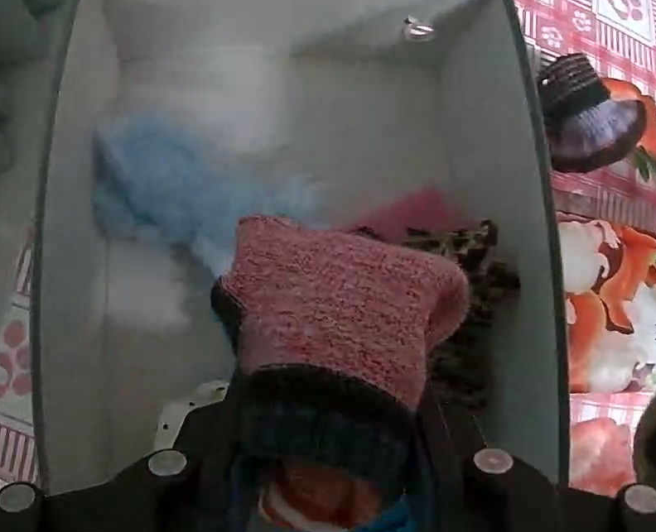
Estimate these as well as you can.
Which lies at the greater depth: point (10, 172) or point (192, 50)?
point (10, 172)
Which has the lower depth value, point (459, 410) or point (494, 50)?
point (459, 410)
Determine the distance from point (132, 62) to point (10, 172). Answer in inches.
26.9
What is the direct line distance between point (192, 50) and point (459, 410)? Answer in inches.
10.0
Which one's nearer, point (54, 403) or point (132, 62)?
point (54, 403)
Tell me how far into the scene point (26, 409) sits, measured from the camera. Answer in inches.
9.4
